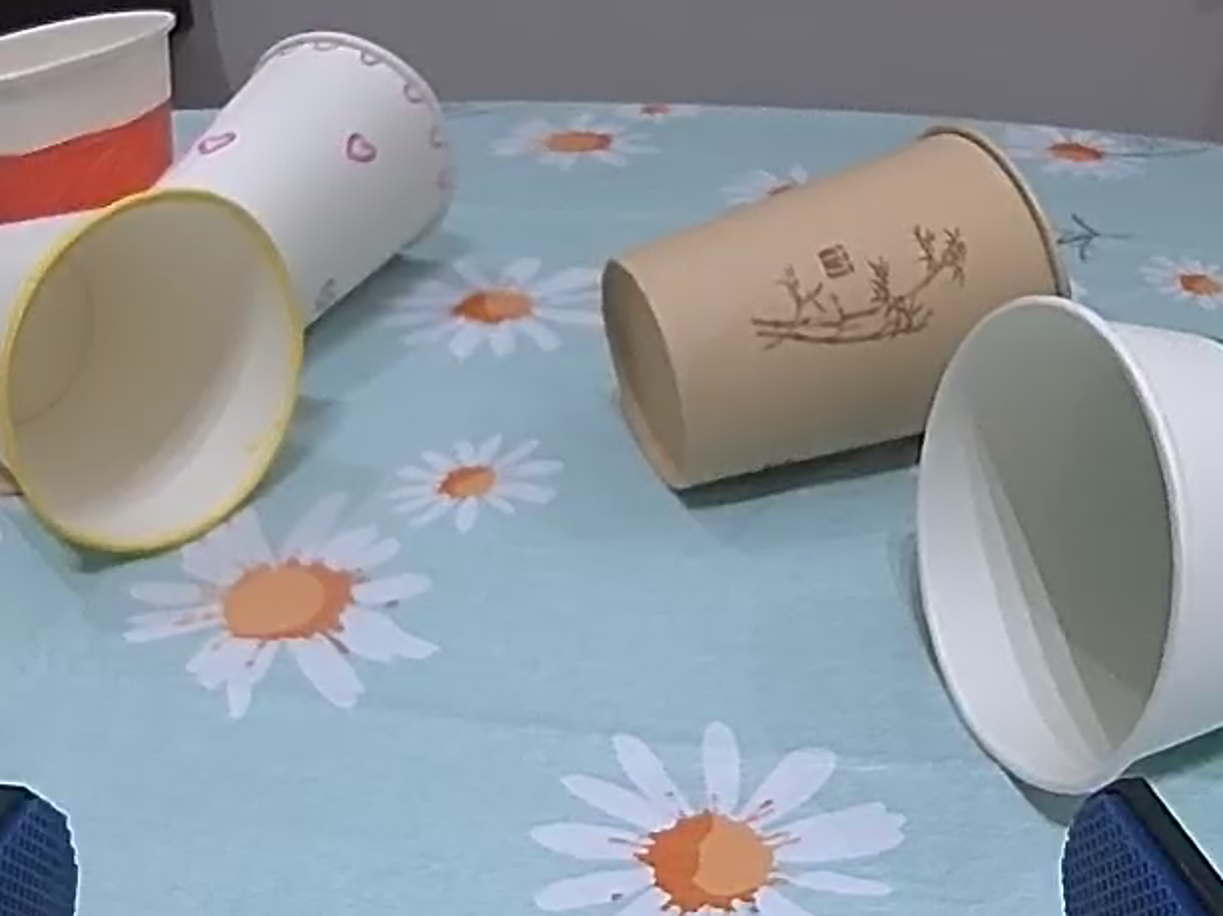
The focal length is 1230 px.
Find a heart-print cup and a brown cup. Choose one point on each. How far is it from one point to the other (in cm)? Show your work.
Heart-print cup: at (338, 170), depth ≈ 32.4 cm
Brown cup: at (830, 330), depth ≈ 23.8 cm
Offset across the image ≈ 12.4 cm
Depth offset = 32.4 - 23.8 = 8.6 cm
Distance = sqrt(offset across the image^2 + depth offset^2) = sqrt(12.4^2 + 8.6^2) = 15.1 cm
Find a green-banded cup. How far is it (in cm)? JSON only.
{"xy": [1196, 529], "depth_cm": 14.8}
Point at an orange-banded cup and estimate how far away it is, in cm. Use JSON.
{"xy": [56, 142], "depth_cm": 29.8}
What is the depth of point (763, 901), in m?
0.173
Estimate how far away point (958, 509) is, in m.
0.215
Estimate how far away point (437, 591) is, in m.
0.242
